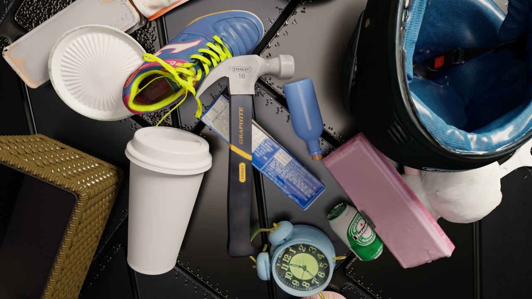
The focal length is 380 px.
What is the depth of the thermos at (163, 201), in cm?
61.7
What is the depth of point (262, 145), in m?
0.595
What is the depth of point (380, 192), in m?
0.594
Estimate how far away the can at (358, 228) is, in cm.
64.7
